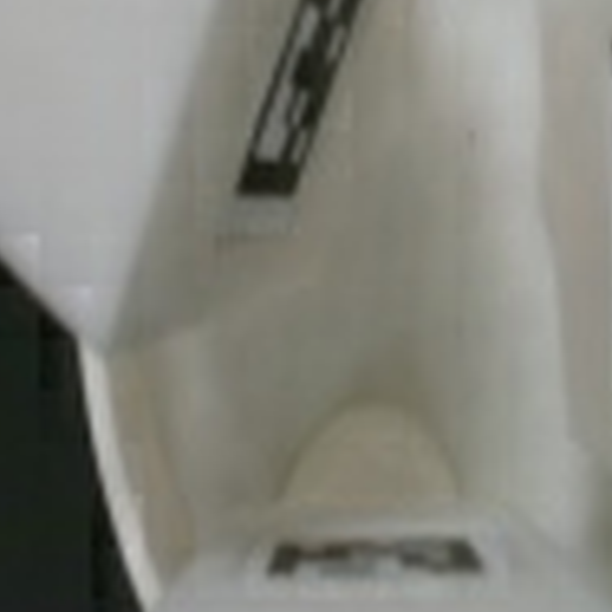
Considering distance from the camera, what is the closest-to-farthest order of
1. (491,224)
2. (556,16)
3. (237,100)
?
1. (237,100)
2. (556,16)
3. (491,224)

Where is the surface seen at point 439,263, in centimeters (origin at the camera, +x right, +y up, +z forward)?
(2.1, 0.4, 16.3)

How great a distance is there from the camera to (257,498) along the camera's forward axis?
16.7 centimetres

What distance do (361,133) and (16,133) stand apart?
0.086 meters

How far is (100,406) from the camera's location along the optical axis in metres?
0.150

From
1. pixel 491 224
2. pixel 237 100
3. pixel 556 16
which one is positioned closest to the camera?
pixel 237 100

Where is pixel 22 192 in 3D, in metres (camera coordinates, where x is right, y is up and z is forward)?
(-0.022, 0.005, 0.080)

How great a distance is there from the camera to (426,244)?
0.163 m

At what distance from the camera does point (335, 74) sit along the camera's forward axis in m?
0.121

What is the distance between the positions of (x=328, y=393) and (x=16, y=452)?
0.056 metres

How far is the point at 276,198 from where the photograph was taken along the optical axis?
11.8cm

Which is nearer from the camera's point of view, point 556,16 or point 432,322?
point 556,16

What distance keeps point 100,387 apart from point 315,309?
3.5 cm

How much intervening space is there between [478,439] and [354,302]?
0.078 feet

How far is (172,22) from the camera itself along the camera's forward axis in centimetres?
7.9

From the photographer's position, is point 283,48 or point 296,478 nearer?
point 283,48

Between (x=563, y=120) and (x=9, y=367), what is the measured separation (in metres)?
0.095

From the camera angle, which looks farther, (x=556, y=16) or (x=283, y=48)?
(x=556, y=16)

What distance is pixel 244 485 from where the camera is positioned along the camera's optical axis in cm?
16.7

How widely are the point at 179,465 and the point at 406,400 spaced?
0.038 metres

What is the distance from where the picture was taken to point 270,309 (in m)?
0.163

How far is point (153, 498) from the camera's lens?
160mm

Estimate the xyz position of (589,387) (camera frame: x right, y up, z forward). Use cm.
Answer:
(3.9, -0.6, 14.0)
